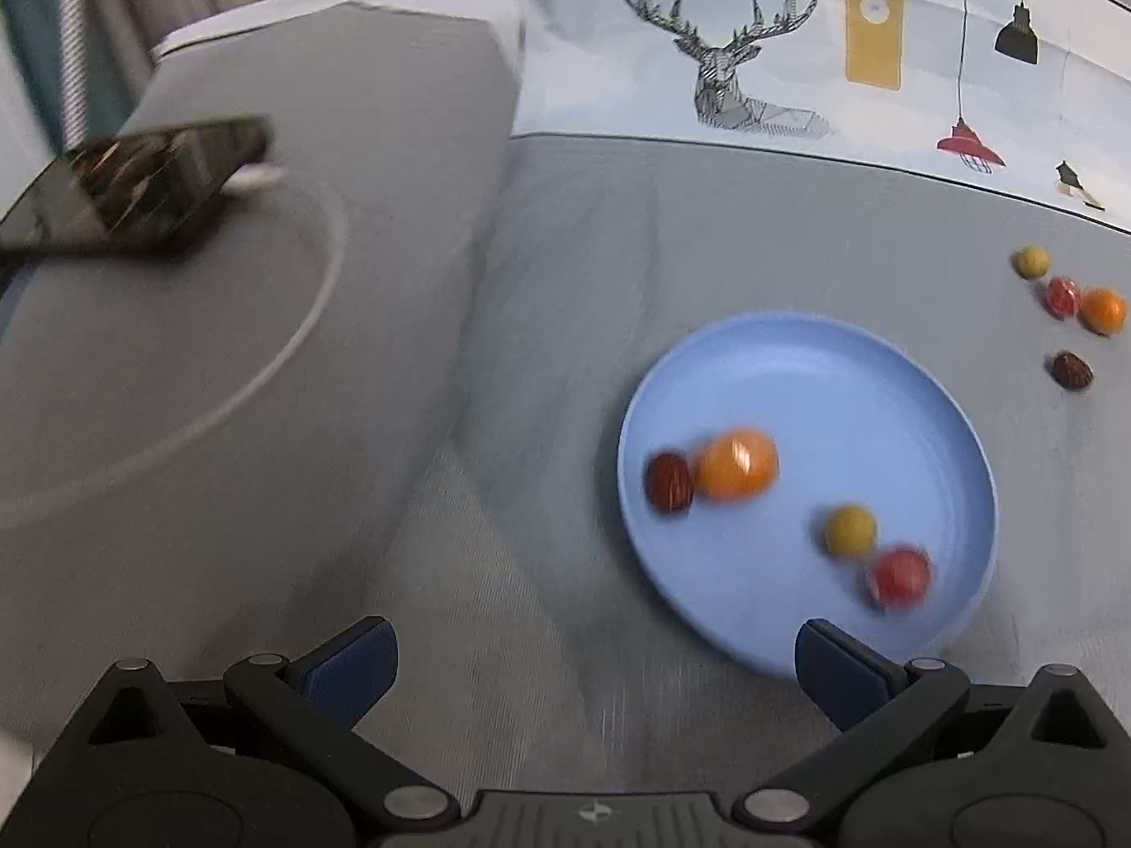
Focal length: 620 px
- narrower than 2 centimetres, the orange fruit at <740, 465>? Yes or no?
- no
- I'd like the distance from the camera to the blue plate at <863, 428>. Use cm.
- roughly 31.0 centimetres
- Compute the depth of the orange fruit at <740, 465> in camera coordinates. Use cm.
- roughly 27.4 centimetres
